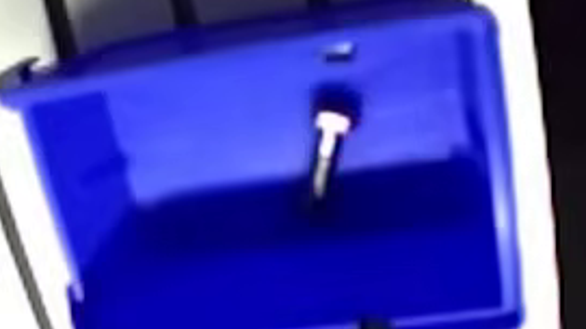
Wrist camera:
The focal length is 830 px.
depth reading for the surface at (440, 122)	30.4 centimetres
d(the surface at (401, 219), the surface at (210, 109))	8.3 centimetres
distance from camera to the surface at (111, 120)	31.9 centimetres
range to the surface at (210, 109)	31.5 centimetres
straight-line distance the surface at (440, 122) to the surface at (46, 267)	17.7 centimetres
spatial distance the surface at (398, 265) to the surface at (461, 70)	7.4 centimetres
